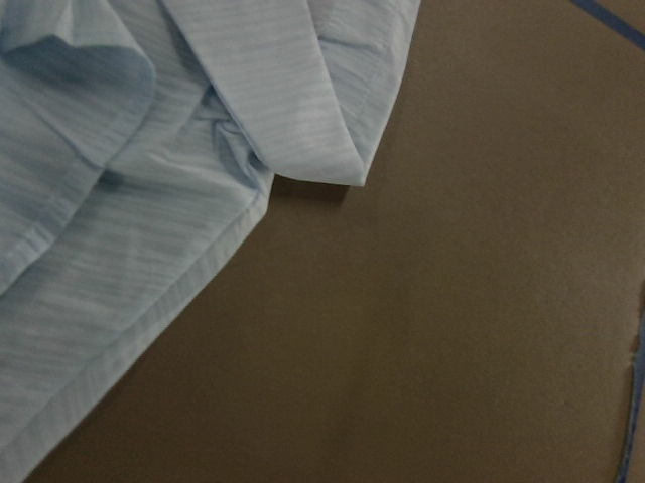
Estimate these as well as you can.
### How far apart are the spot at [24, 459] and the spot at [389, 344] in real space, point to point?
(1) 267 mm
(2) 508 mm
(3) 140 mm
(3)

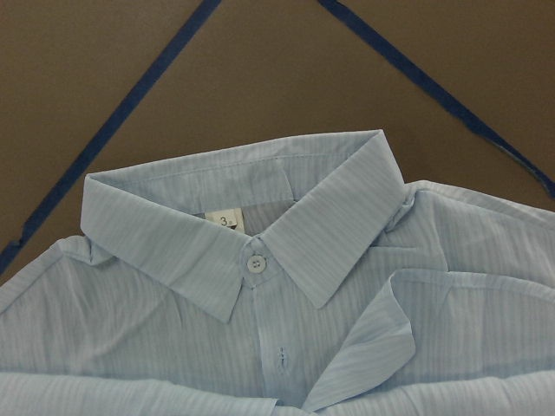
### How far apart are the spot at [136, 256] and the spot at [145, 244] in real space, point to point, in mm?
10 mm.

